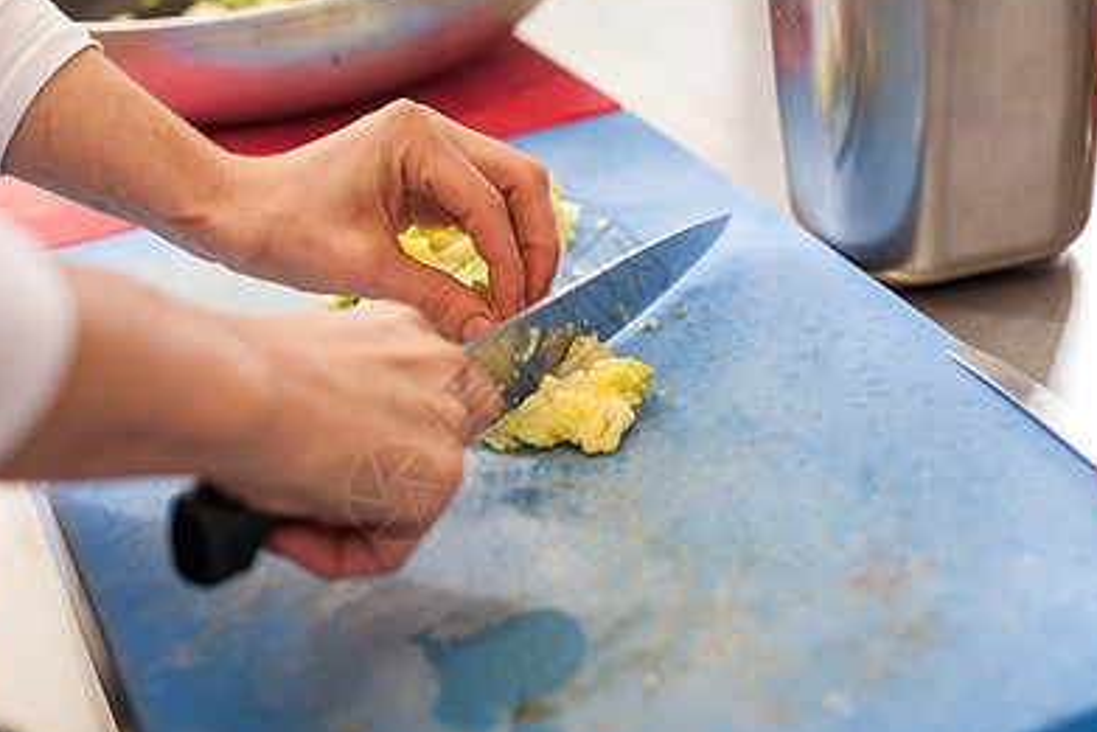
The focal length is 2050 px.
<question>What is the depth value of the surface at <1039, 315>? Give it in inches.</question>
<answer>41</answer>
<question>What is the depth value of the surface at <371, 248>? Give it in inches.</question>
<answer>38</answer>
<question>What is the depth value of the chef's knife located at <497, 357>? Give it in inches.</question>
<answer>37</answer>
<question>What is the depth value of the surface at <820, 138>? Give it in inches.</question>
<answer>42</answer>
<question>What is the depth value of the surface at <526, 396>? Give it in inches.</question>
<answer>38</answer>
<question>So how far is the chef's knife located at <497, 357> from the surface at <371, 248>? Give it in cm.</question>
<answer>9</answer>
